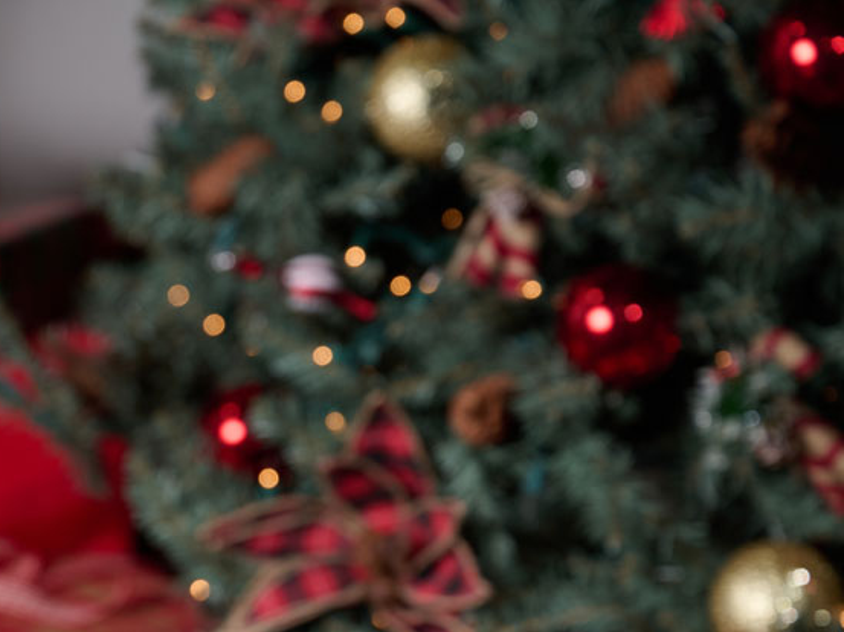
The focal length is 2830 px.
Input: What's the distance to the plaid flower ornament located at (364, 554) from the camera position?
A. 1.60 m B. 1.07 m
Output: A
